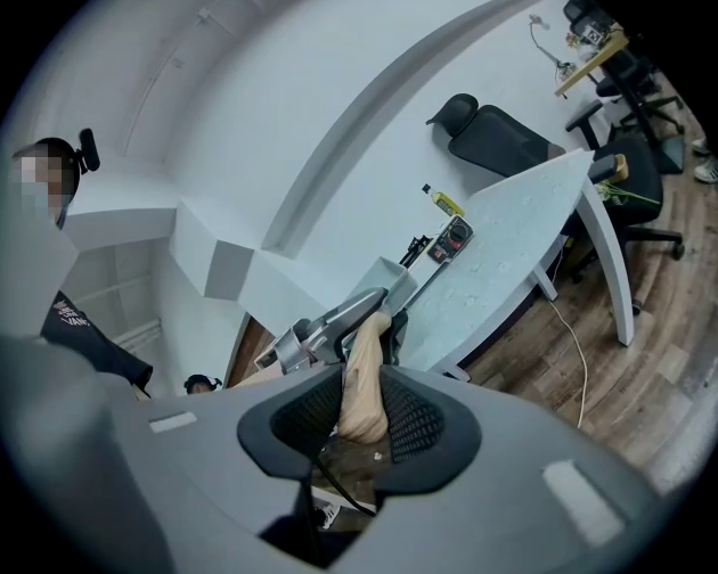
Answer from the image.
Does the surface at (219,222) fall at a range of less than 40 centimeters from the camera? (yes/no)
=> no
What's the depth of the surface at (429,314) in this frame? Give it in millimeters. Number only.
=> 370
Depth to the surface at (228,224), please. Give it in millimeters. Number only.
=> 812
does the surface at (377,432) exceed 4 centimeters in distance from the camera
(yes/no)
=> yes
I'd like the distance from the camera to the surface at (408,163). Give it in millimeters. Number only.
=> 733
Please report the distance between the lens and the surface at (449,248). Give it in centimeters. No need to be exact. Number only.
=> 42
